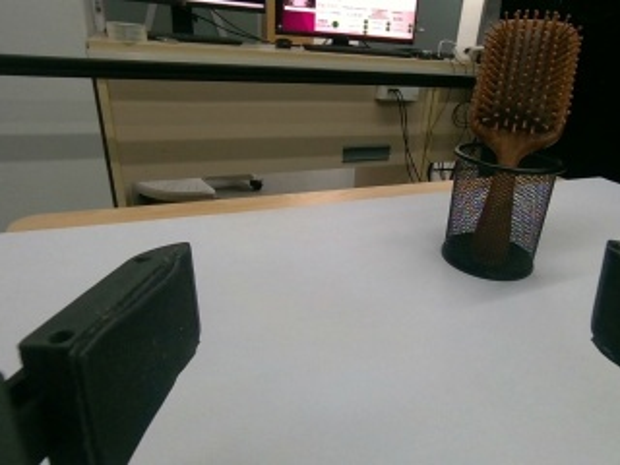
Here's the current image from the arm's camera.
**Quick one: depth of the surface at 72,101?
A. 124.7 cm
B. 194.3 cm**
A.

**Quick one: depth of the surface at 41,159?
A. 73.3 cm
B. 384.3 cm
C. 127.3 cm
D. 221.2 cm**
C.

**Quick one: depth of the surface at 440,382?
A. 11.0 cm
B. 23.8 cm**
B.

